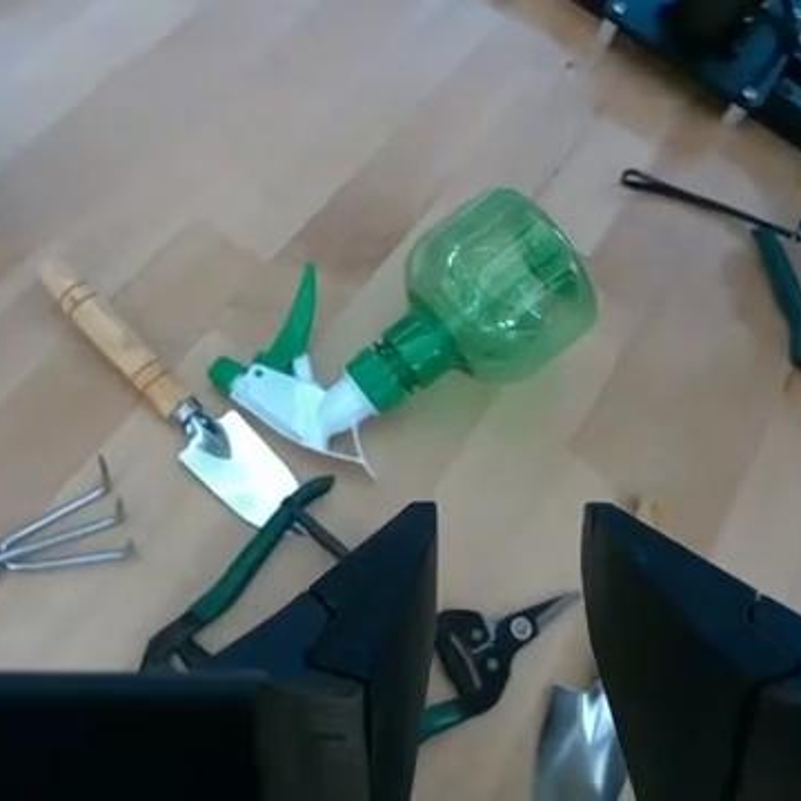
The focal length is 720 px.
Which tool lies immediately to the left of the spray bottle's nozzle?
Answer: The trowel with the wooden handle.
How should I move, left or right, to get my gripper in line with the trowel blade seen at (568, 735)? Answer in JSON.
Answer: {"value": "right"}
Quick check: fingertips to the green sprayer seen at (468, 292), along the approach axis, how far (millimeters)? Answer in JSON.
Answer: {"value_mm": 231}
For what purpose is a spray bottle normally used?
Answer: It is normally used to spray a mist of liquid, such as water onto plants.
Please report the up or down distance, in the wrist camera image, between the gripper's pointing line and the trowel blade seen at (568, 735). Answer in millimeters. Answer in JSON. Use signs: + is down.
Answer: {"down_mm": 198}
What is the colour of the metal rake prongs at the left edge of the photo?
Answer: The prongs are silver.
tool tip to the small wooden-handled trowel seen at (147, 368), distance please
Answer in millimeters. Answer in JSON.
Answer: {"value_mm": 268}
